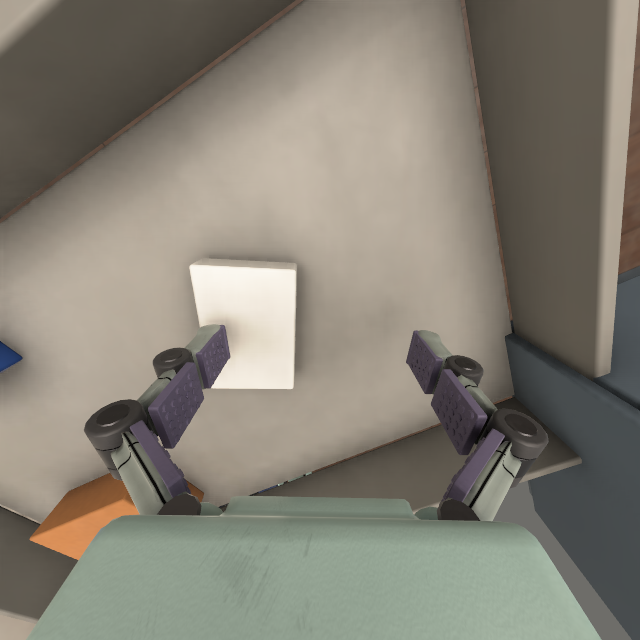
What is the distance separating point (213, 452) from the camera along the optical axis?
23.0cm

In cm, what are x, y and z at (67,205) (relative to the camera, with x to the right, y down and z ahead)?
(-14.1, -6.4, 13.2)

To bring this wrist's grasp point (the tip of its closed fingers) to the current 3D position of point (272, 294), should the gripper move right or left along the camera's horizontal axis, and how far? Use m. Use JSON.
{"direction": "left", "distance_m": 0.028}

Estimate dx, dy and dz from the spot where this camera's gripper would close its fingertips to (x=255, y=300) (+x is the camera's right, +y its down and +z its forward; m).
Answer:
(-0.038, -0.025, 0.003)

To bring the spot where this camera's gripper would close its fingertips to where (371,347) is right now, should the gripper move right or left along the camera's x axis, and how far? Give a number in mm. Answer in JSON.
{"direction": "right", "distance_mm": 41}

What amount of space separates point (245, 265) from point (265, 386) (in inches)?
3.43

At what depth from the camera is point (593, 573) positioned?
0.23 meters

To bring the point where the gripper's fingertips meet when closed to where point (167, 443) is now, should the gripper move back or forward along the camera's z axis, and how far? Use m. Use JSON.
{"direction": "back", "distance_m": 0.051}

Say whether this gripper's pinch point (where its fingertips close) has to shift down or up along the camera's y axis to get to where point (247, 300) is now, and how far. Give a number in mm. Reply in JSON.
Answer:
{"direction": "up", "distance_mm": 25}

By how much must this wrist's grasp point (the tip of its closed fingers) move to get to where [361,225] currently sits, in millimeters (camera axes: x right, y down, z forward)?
(26, -72, 7)

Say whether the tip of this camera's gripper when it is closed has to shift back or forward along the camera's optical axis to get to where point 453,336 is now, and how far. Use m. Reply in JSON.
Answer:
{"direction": "forward", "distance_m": 0.047}

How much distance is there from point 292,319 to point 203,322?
2.17 inches

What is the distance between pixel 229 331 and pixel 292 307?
44 millimetres

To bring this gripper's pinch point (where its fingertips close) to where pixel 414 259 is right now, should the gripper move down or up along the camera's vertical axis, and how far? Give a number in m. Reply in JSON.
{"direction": "up", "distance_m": 0.054}

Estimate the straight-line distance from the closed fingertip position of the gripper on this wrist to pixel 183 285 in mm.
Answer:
98

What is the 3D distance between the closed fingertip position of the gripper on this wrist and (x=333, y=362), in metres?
0.06

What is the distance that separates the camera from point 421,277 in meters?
0.16

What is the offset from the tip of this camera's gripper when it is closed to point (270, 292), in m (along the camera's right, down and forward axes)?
(-0.029, -0.030, 0.001)

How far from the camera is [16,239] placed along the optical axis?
13.8 centimetres

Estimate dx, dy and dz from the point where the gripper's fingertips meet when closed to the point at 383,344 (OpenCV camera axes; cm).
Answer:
(5.0, 0.6, 4.6)
